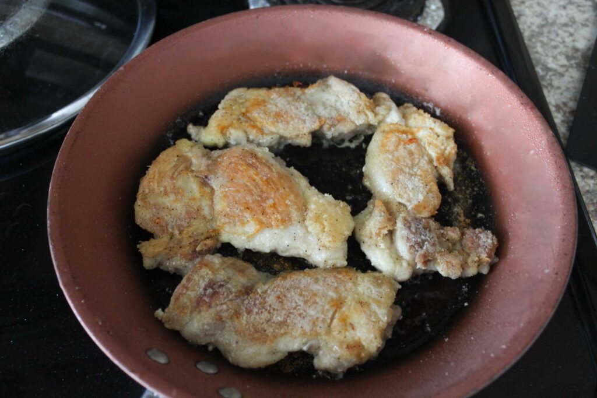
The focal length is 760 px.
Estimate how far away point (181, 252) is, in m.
0.44
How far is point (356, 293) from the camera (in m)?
0.42
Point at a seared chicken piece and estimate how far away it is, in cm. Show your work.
Position in the image: (283, 312)
Edge pixels: (157, 310), (396, 319)
Apparent size = sqrt((396 - 157)^2 + (319 - 310)^2) = 239 px
Actual size ≈ 13.0 cm
Distance = focal length * actual size / apparent size = 760 * 13.0 / 239 = 41.3 cm
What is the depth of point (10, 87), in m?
0.51
